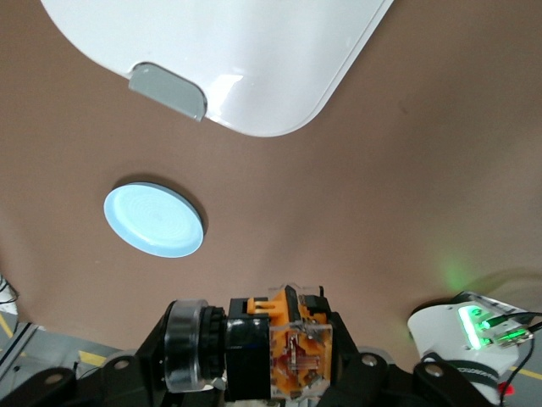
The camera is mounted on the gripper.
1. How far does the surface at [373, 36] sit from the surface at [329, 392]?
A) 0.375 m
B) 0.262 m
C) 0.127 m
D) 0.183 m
A
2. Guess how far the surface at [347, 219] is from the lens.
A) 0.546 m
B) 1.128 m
A
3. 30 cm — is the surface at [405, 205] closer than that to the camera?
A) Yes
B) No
B
